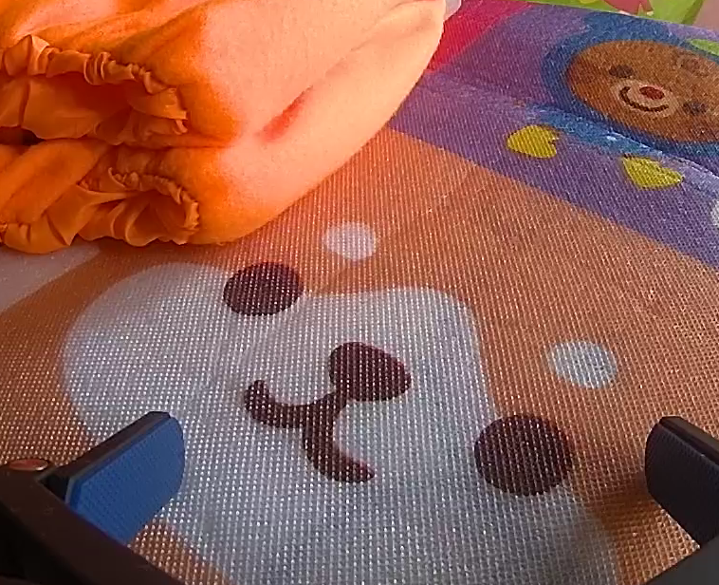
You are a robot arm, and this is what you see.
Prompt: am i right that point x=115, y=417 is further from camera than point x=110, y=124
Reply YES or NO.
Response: NO

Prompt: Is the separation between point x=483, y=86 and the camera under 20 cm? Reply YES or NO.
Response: NO

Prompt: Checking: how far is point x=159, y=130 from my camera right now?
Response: approx. 18 cm

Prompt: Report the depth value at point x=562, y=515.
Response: approx. 14 cm

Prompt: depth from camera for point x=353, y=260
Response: approx. 21 cm

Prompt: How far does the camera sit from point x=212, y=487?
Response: approx. 15 cm

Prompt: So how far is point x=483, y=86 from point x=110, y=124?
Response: approx. 16 cm

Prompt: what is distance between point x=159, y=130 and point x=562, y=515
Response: approx. 14 cm

